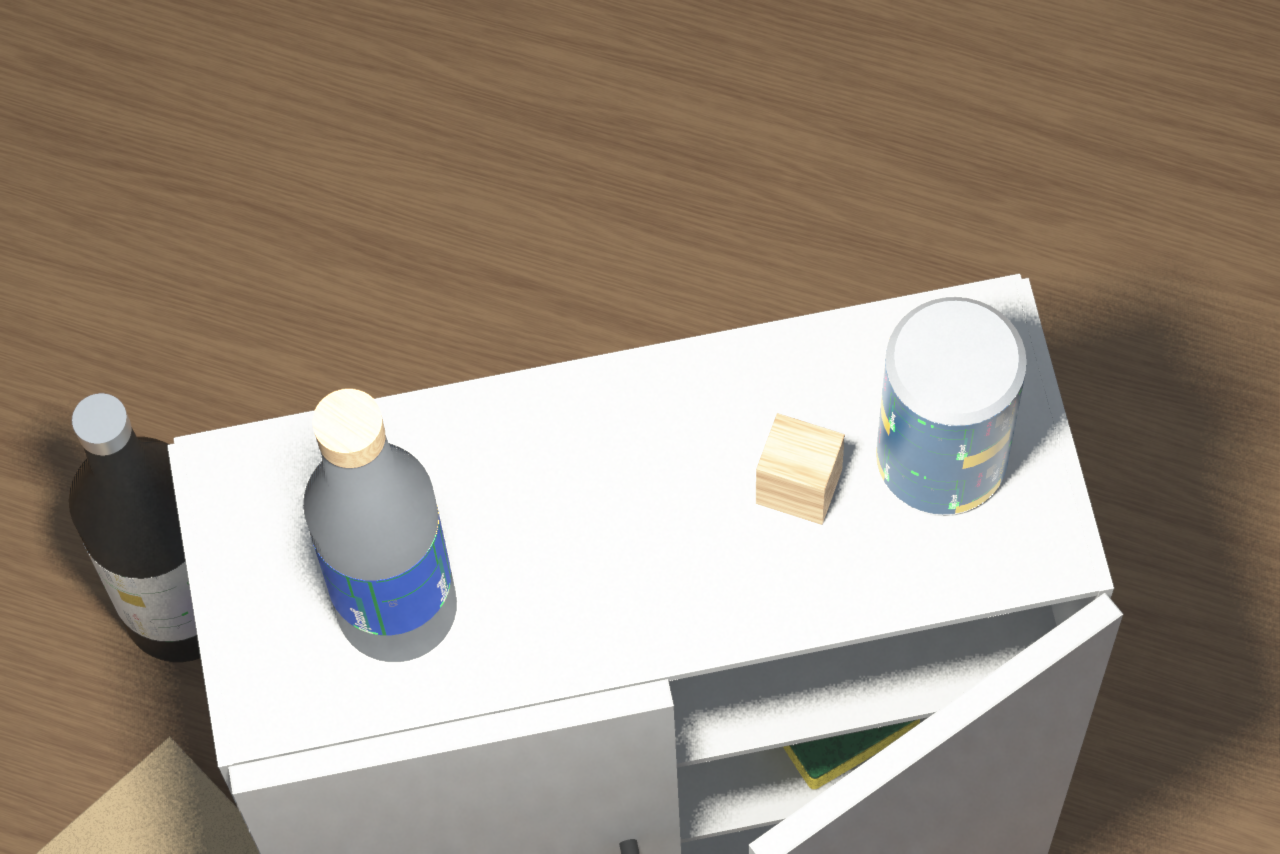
<question>Give the depth of the spot at [137, 835] relative to the camera. Roughly is fine. Write numbers in words.</question>
<answer>Seven feet</answer>
<question>Give the depth of the spot at [435, 129] relative to the camera. Roughly is fine. Write numbers in words.</question>
<answer>Seven feet</answer>
<question>Give the depth of the bottle at [133, 529] relative to the camera. Roughly is fine. Write numbers in words.</question>
<answer>Six feet</answer>
<question>Give the depth of the block at [799, 468] relative to the camera. Roughly is fine. Write numbers in words.</question>
<answer>Five feet</answer>
<question>Give the depth of the spot at [658, 631] relative to the camera. Roughly is fine. Write numbers in words.</question>
<answer>Five feet</answer>
<question>Give the depth of the spot at [163, 588] relative to the camera. Roughly is fine. Write numbers in words.</question>
<answer>Seven feet</answer>
<question>The spot at [462, 789] is how far from the camera? Roughly is fine. Write numbers in words.</question>
<answer>Six feet</answer>
<question>Quick one: the spot at [993, 478] or the spot at [251, 849], which is farther out from the camera?</question>
<answer>The spot at [251, 849]</answer>
